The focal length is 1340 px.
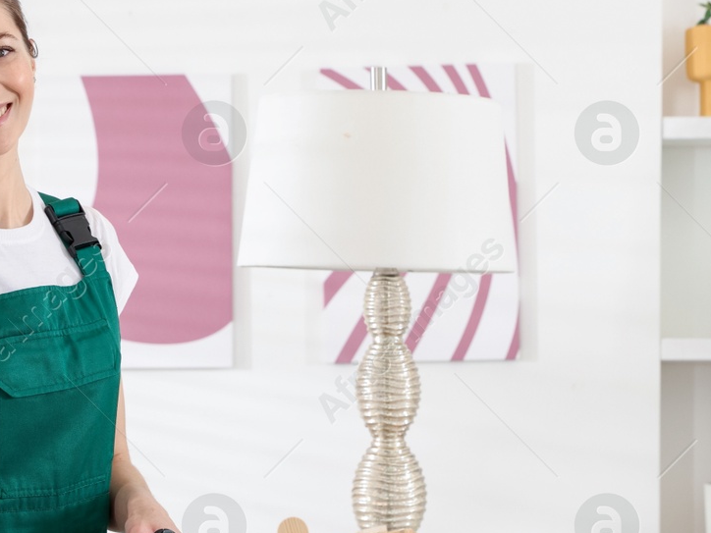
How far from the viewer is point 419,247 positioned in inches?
76.1

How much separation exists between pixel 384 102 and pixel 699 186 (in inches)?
65.8

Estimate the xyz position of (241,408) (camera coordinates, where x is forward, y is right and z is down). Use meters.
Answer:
(3.32, -0.28, 0.35)

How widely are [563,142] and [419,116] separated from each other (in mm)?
1381

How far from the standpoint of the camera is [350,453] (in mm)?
3294

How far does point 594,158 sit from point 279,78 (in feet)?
2.64

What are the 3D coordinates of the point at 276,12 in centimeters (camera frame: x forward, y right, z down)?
(337, -19, -63)

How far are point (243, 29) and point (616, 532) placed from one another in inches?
60.6

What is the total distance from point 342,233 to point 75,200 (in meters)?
0.42

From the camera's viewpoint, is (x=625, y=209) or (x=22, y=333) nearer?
(x=22, y=333)

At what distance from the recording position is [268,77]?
11.0 ft

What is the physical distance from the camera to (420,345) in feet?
10.7

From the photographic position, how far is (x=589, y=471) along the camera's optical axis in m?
3.20

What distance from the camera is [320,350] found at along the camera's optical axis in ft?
10.8

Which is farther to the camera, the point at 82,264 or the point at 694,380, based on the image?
the point at 694,380

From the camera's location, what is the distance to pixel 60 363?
153 centimetres

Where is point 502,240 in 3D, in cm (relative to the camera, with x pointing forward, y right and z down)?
(202, 22, -4)

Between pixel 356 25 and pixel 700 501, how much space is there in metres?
1.48

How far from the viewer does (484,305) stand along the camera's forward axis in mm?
3258

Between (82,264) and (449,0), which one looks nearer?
(82,264)

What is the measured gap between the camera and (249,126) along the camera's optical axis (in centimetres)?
338
